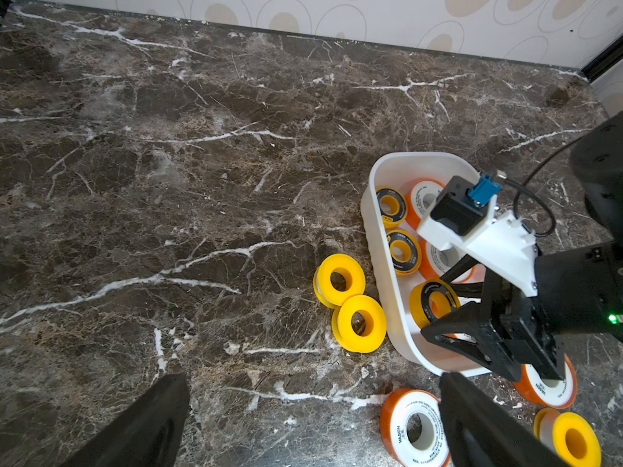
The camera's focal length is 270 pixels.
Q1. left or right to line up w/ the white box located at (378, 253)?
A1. right

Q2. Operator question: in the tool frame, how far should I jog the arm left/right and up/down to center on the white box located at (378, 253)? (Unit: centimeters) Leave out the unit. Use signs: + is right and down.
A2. (7.9, 7.2)

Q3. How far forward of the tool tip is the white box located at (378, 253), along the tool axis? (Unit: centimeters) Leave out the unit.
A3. 20.8

